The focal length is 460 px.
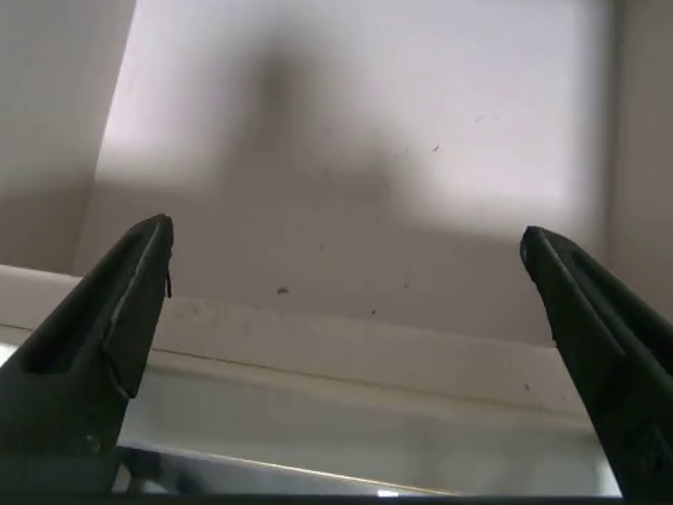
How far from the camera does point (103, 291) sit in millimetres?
97

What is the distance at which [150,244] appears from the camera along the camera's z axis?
0.113 meters

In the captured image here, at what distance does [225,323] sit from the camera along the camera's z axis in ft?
0.418

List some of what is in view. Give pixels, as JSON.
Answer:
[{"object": "drawer floor", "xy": [348, 155]}]

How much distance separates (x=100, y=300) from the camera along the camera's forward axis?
0.096 m
